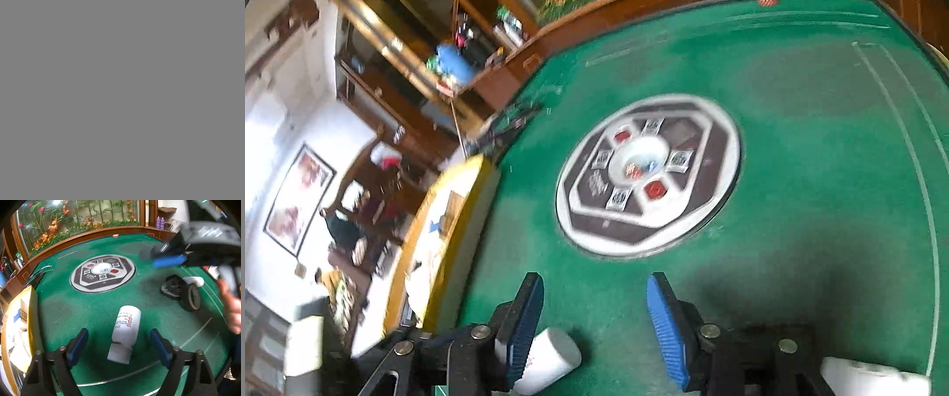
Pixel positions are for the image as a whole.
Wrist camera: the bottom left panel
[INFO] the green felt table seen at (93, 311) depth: 16.9 cm
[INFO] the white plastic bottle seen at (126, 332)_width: 3.3 cm
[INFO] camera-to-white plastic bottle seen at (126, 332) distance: 11.2 cm
